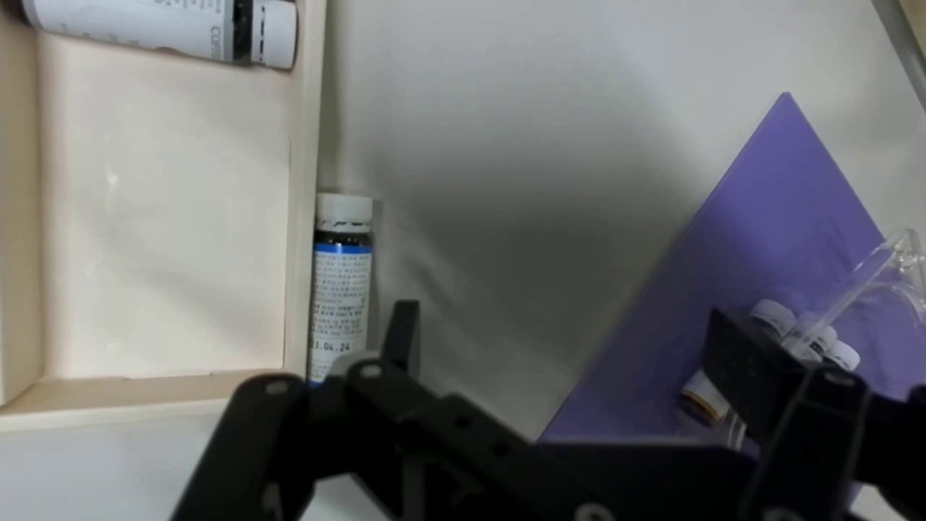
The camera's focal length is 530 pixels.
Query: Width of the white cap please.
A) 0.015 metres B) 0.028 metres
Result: A
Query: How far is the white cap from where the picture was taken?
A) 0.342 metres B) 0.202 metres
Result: B
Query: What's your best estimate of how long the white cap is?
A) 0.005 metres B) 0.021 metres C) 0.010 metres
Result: B
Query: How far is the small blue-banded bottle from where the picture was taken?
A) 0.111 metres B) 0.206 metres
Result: B
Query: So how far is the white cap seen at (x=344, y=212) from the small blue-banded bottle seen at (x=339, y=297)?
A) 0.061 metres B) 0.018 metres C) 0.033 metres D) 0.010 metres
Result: C
